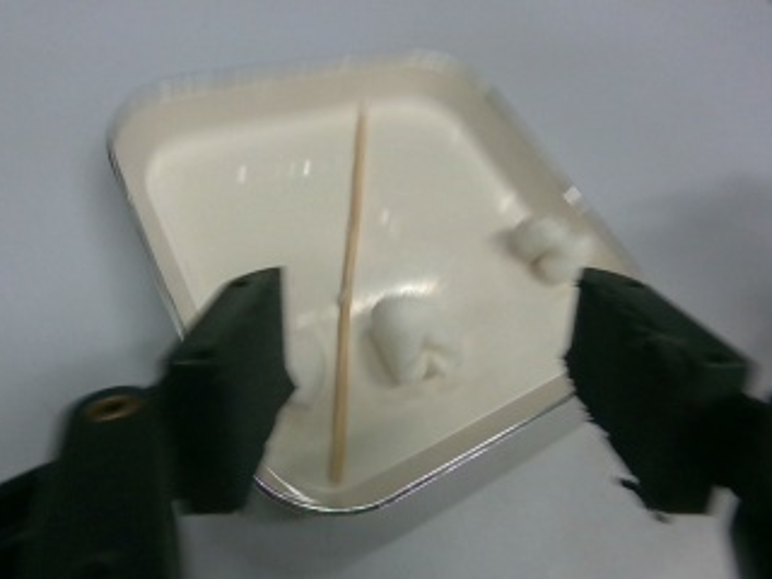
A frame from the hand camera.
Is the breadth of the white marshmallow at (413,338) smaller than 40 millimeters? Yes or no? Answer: yes
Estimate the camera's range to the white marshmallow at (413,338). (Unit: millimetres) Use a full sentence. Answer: The depth at the white marshmallow at (413,338) is 155 millimeters.
